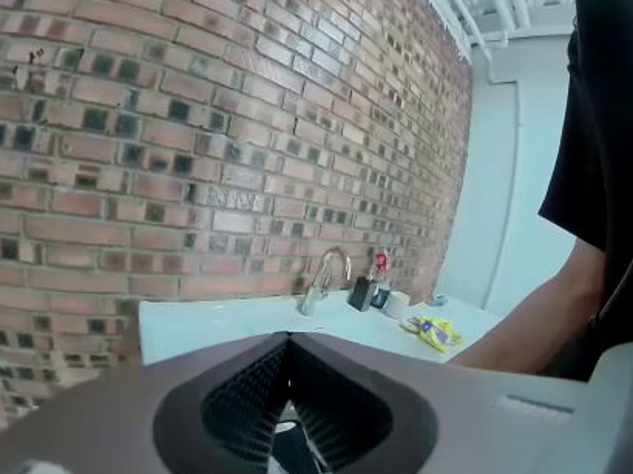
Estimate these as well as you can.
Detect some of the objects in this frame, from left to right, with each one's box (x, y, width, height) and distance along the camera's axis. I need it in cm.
- chrome faucet: [300, 247, 50, 70], 74.0 cm
- clear bottle with red label: [371, 249, 20, 60], 95.5 cm
- white cup: [383, 290, 28, 31], 89.5 cm
- yellow plastic package: [401, 317, 62, 35], 70.3 cm

